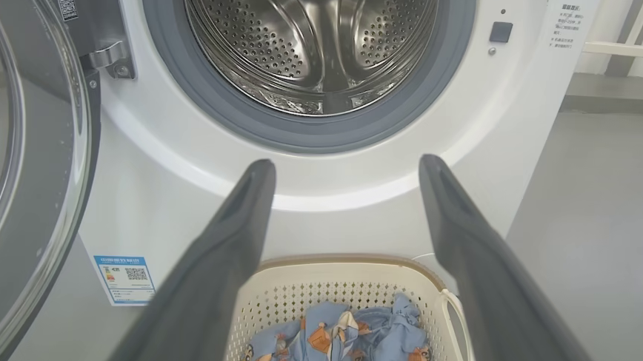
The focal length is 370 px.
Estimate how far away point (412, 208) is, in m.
0.497
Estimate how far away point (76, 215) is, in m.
0.233
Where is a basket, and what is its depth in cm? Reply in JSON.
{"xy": [358, 281], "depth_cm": 53.7}
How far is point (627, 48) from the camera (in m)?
1.449
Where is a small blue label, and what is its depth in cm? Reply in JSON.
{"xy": [124, 271], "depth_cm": 50.2}
